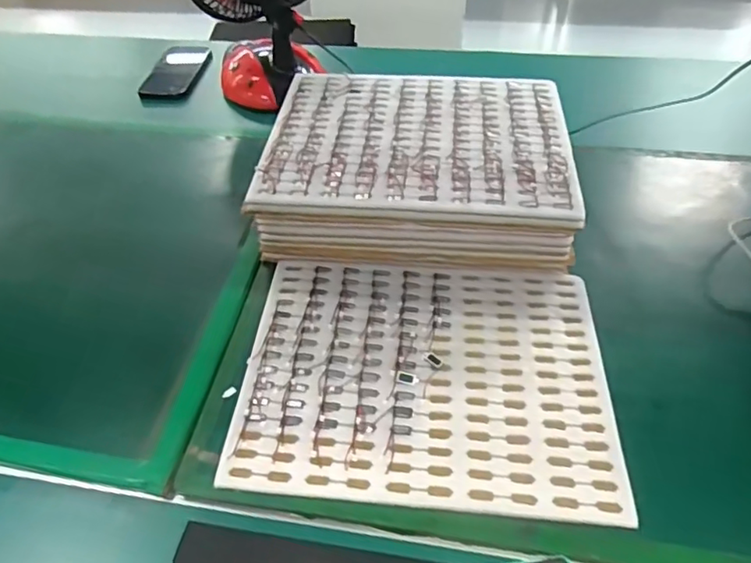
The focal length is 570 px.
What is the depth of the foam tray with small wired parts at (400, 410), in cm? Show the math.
Edge pixels: (217, 465), (636, 505)
True size ≈ 38.4 cm
Apparent size = √((636 - 217)² + (505 - 465)²) = 421 px
Depth = focal length × true size / apparent size = 570 × 38.4 / 421 = 52.0 cm
